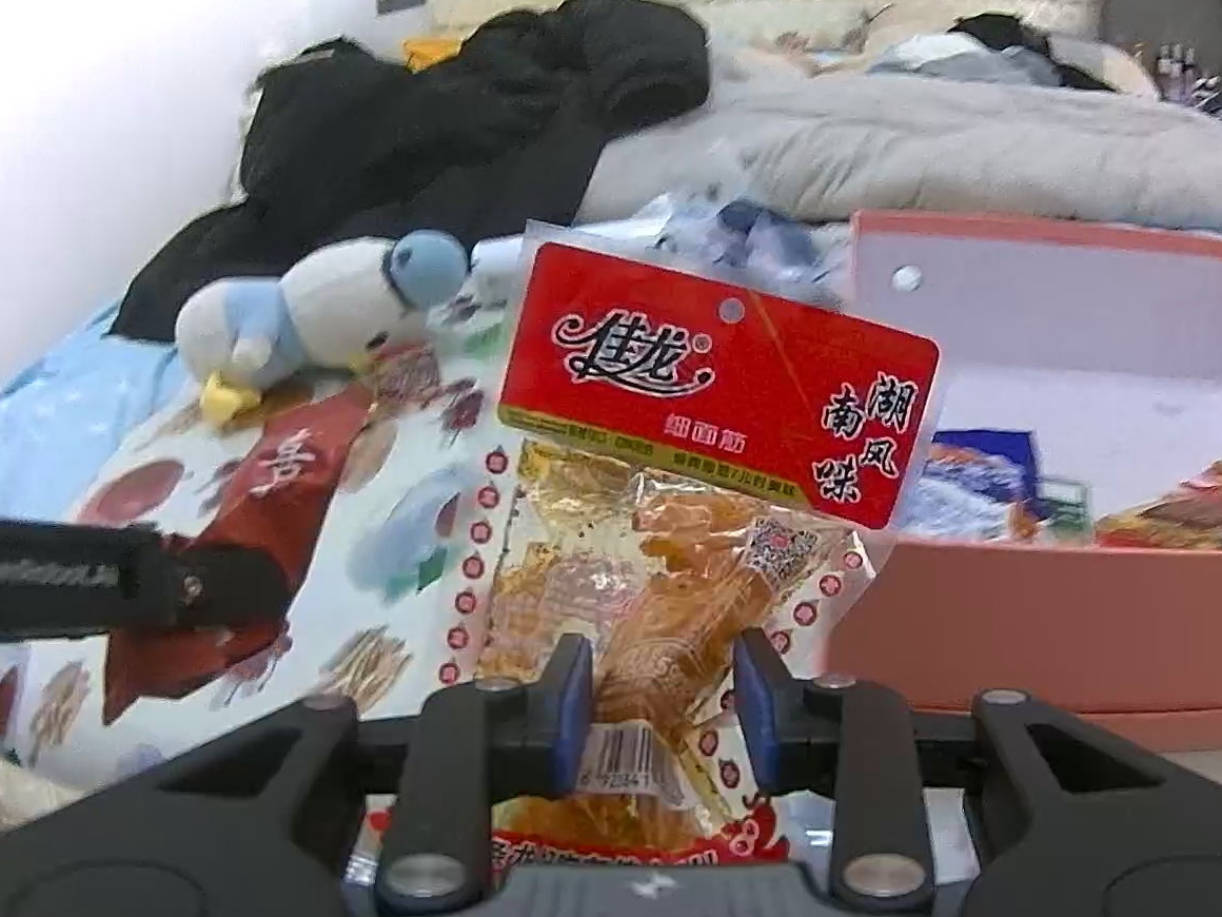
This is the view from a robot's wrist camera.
A person stands in front of the camera, facing it. Which of their hands, left or right, is farther from the pink box at pixel (1150, 355)?
Answer: right
Which side of the image centre is crowded by the pink box at pixel (1150, 355), right or left?
Answer: right
